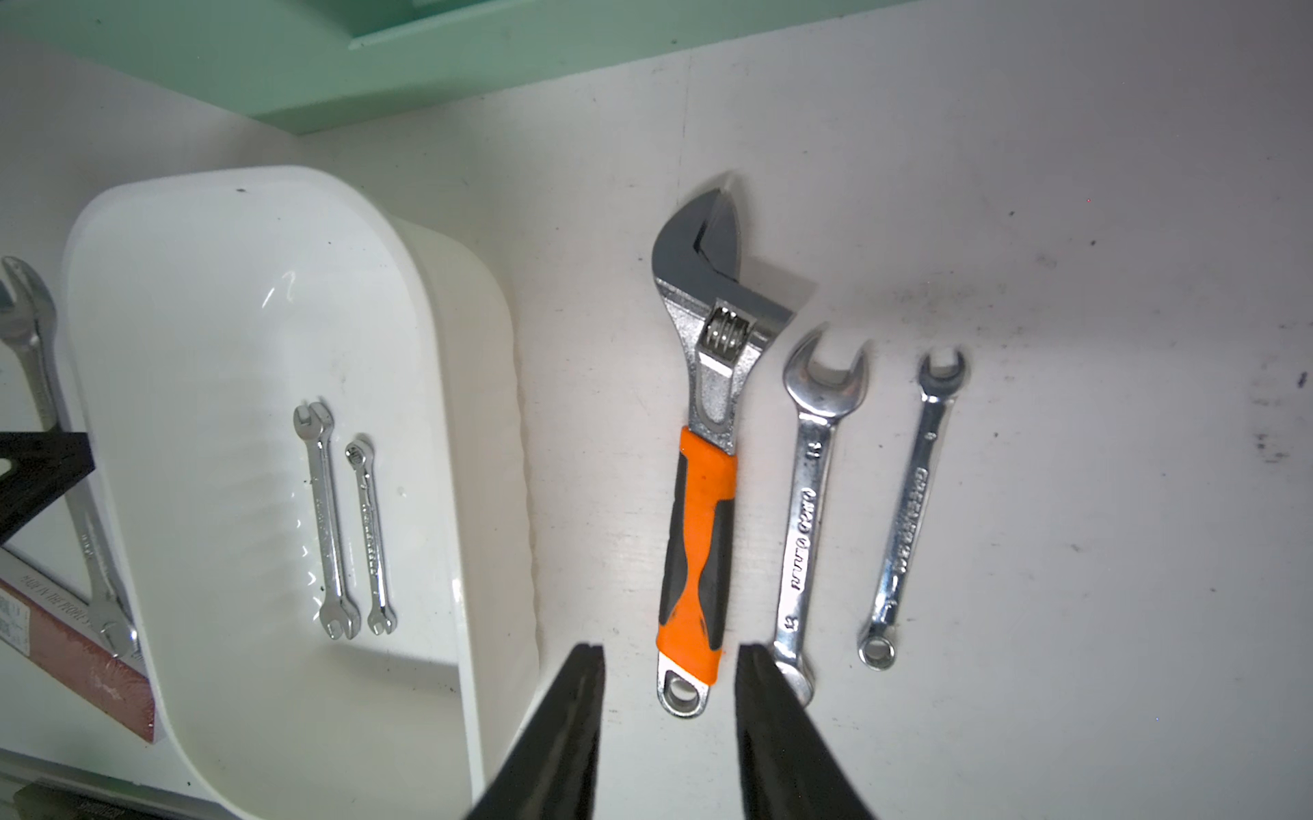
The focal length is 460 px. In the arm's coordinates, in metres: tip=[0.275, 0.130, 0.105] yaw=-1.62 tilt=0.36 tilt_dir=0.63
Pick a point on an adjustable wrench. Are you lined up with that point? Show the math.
Adjustable wrench: at (699, 511)
Spot straight below the gripper: (712, 506)
Gap right in the picture ≈ -0.006 m
Gap up in the picture ≈ -0.002 m
Picture right, in the arm's axes = (cos(yaw), sin(yaw)) = (cos(-1.62), sin(-1.62)) = (-0.049, -0.999)
Picture up, in the arm's axes = (-sin(yaw), cos(yaw)) = (0.999, -0.049)
Move = gap right * picture right + gap up * picture up = -0.006 * (-0.049, -0.999) + (-0.002) * (0.999, -0.049) = (-0.002, 0.006) m
Target = tip + move = (0.275, 0.130) + (-0.002, 0.006) = (0.273, 0.136) m
Length of the move = sqrt((-0.002)^2 + 0.006^2) = 0.006 m
Lined up (within 0.02 m)? 0.006 < 0.02, so yes
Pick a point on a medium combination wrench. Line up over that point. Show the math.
Medium combination wrench: at (806, 496)
Spot straight below the gripper: (712, 506)
Gap right in the picture ≈ 0.035 m
Gap up in the picture ≈ 0.004 m
Picture right, in the arm's axes = (cos(yaw), sin(yaw)) = (cos(-1.62), sin(-1.62)) = (-0.049, -0.999)
Picture up, in the arm's axes = (-sin(yaw), cos(yaw)) = (0.999, -0.049)
Move = gap right * picture right + gap up * picture up = 0.035 * (-0.049, -0.999) + 0.004 * (0.999, -0.049) = (0.002, -0.035) m
Target = tip + move = (0.275, 0.130) + (0.002, -0.035) = (0.277, 0.095) m
Length of the move = sqrt(0.002^2 + (-0.035)^2) = 0.035 m
Lined up before the move (within 0.02 m)? 0.035 >= 0.02, so no
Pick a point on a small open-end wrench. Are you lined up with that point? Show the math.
Small open-end wrench: at (326, 526)
Spot straight below the gripper: (712, 506)
Gap right in the picture ≈ -0.202 m
Gap up in the picture ≈ -0.035 m
Picture right, in the arm's axes = (cos(yaw), sin(yaw)) = (cos(-1.62), sin(-1.62)) = (-0.049, -0.999)
Picture up, in the arm's axes = (-sin(yaw), cos(yaw)) = (0.999, -0.049)
Move = gap right * picture right + gap up * picture up = -0.202 * (-0.049, -0.999) + (-0.035) * (0.999, -0.049) = (-0.025, 0.204) m
Target = tip + move = (0.275, 0.130) + (-0.025, 0.204) = (0.250, 0.334) m
Length of the move = sqrt((-0.025)^2 + 0.204^2) = 0.206 m
Lined up (within 0.02 m)? 0.206 >= 0.02, so no
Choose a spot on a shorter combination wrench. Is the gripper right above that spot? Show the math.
Shorter combination wrench: at (913, 511)
Spot straight below the gripper: (712, 506)
Gap right in the picture ≈ 0.074 m
Gap up in the picture ≈ 0.001 m
Picture right, in the arm's axes = (cos(yaw), sin(yaw)) = (cos(-1.62), sin(-1.62)) = (-0.049, -0.999)
Picture up, in the arm's axes = (-sin(yaw), cos(yaw)) = (0.999, -0.049)
Move = gap right * picture right + gap up * picture up = 0.074 * (-0.049, -0.999) + 0.001 * (0.999, -0.049) = (-0.003, -0.074) m
Target = tip + move = (0.275, 0.130) + (-0.003, -0.074) = (0.272, 0.056) m
Length of the move = sqrt((-0.003)^2 + (-0.074)^2) = 0.074 m
Lined up (within 0.02 m)? 0.074 >= 0.02, so no
